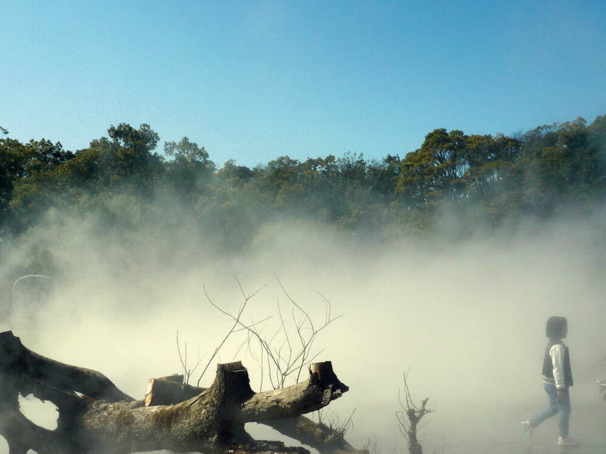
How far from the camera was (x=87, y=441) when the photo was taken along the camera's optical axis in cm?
514

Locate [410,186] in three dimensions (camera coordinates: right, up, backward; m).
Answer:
(4.62, 1.74, -27.85)

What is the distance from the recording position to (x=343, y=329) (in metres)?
13.6

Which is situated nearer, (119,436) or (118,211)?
(119,436)

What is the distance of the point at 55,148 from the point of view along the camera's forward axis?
34907 millimetres

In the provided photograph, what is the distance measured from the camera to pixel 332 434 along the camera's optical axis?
500 centimetres

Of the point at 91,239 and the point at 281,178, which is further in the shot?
the point at 281,178

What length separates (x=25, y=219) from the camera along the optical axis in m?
28.3

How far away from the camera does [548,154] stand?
2228 cm

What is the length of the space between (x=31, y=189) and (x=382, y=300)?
19606 mm

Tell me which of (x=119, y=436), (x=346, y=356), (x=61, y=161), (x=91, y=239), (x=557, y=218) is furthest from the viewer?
(x=61, y=161)

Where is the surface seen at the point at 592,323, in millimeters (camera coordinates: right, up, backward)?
(6105, -2031, -13438)

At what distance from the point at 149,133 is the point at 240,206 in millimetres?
9501

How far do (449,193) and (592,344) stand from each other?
13.5 meters

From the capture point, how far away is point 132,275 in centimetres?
1804

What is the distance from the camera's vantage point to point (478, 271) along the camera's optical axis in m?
14.8

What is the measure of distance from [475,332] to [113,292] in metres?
9.88

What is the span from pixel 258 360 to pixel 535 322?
597 centimetres

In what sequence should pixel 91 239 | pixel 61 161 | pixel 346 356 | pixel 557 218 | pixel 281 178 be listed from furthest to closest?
1. pixel 61 161
2. pixel 281 178
3. pixel 91 239
4. pixel 557 218
5. pixel 346 356

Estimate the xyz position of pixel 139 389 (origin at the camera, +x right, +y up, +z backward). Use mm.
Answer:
(-2578, -2563, -10143)

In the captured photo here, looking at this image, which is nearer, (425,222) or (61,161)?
(425,222)

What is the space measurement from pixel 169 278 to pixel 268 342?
6.12m

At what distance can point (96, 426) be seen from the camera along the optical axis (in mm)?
5073
